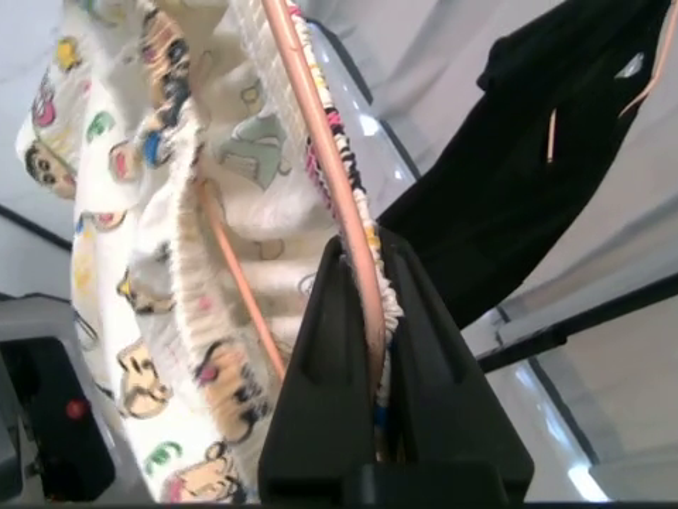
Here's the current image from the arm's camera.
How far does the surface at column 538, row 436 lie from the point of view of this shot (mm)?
1442 mm or so.
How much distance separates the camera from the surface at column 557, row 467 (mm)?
I'd say 1416 mm.
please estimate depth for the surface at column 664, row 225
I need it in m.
Approximately 1.140 m.
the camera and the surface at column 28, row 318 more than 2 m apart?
No.
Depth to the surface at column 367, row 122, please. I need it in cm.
About 178.0 cm.
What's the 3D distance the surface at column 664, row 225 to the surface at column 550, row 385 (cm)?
Close to 62.9 cm.
